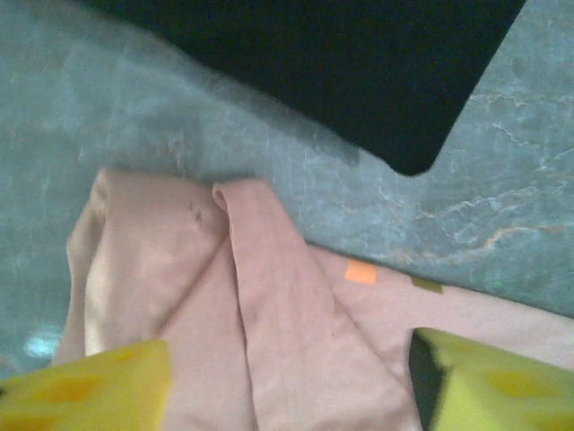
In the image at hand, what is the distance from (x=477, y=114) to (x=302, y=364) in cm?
19.5

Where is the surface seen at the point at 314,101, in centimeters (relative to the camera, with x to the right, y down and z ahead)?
(1.4, -4.9, 15.1)

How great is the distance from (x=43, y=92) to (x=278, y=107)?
111 millimetres

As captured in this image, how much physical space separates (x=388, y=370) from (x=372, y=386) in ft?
0.069

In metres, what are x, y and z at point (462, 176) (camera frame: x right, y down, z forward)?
(0.121, -0.027, 0.236)

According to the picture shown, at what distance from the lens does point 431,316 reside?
25.0 centimetres

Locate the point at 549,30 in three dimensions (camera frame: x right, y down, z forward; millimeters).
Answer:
(176, -122, 231)

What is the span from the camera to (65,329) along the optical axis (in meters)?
0.182

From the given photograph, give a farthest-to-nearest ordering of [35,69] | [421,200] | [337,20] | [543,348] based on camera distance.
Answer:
[543,348], [421,200], [35,69], [337,20]

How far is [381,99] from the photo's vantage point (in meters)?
0.156

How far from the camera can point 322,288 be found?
8.03 inches

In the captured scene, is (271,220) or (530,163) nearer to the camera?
(271,220)

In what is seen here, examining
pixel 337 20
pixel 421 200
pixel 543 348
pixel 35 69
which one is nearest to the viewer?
pixel 337 20

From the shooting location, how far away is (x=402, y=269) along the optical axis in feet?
0.782

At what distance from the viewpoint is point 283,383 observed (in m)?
0.212

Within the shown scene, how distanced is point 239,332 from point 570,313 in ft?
0.958

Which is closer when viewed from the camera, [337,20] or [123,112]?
[337,20]

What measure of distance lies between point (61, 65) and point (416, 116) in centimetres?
16.5

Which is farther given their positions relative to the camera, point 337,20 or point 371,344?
point 371,344

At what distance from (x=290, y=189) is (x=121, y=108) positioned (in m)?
0.096

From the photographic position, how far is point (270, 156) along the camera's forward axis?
195 mm

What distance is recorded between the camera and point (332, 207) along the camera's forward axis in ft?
0.699

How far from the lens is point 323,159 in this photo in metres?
0.205
